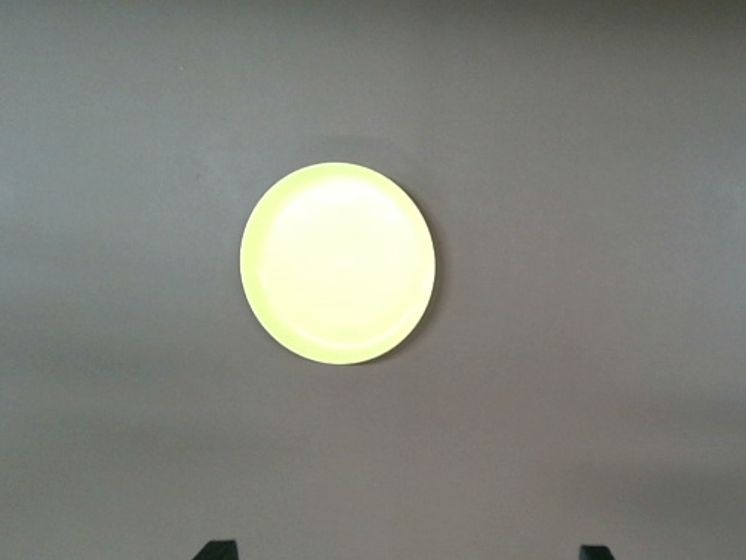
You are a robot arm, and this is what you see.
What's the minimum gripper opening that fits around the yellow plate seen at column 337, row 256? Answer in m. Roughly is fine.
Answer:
Approximately 0.19 meters.
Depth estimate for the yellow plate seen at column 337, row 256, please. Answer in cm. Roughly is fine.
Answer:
The yellow plate seen at column 337, row 256 sits about 55 centimeters away.
